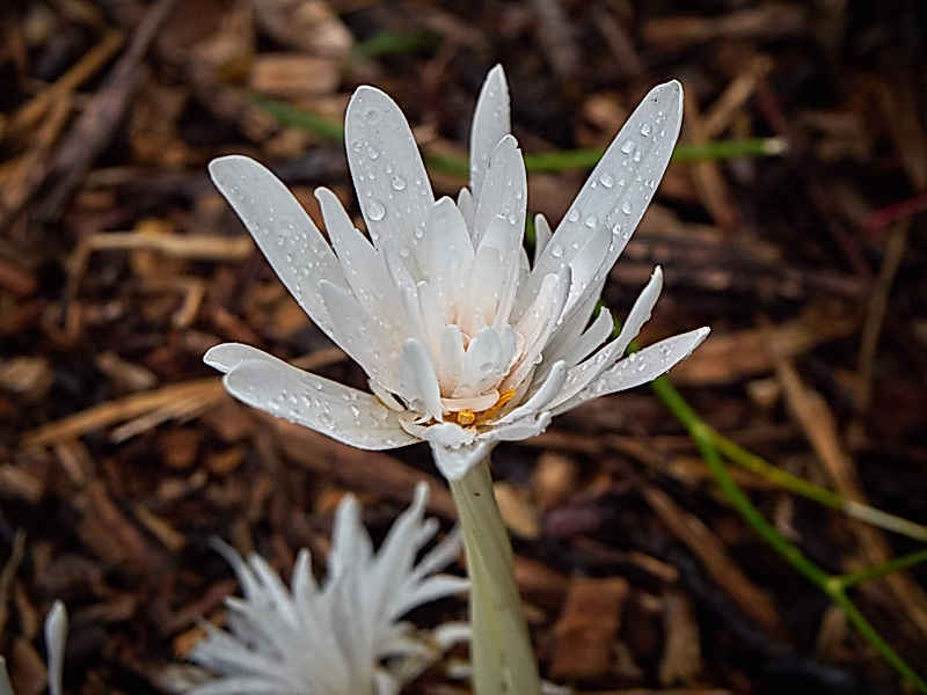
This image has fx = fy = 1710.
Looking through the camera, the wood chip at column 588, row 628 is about 316 mm away.
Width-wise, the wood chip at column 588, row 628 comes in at 11 mm.
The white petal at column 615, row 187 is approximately 9 mm in width.
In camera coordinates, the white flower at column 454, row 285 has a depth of 226 mm.
